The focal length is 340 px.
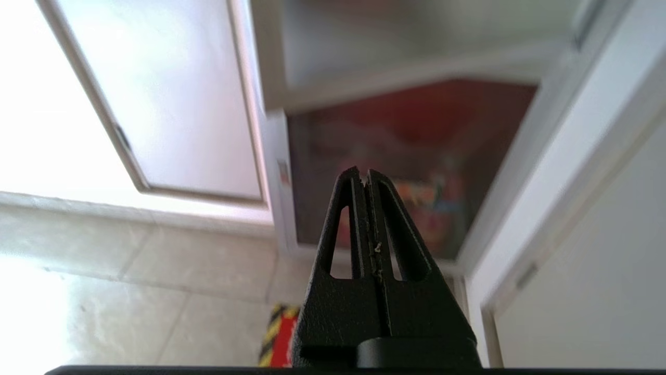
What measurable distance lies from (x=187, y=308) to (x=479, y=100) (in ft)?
3.95

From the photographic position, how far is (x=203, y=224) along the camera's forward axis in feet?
4.95

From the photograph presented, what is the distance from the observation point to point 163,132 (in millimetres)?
1220

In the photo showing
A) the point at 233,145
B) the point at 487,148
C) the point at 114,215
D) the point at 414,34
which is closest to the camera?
the point at 414,34

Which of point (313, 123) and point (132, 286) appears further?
point (132, 286)

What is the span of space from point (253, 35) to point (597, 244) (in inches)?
27.58

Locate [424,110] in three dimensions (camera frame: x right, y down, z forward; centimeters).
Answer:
(20.7, -18.1, 78.8)

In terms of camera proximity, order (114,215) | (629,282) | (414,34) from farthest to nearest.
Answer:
(114,215)
(629,282)
(414,34)

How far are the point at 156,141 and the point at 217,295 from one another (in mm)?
624

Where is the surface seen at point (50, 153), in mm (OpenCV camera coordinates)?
(-1126, -140, 1324)

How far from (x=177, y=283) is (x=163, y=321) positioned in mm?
154

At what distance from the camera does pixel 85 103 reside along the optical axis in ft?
3.71

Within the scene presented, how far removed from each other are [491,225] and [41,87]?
1.51 metres

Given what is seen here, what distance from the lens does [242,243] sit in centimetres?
147.4

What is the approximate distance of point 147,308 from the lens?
1261mm

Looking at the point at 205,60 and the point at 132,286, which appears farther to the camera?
the point at 132,286

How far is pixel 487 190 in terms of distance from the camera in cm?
92.8

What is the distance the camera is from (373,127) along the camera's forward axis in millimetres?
836

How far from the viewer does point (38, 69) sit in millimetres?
1061

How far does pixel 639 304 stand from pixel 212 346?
117.1cm

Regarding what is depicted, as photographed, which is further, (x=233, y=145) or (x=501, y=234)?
(x=233, y=145)

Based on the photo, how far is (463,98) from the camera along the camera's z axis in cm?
75.4

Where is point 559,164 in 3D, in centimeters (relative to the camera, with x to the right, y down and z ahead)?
(49.0, -5.4, 73.9)
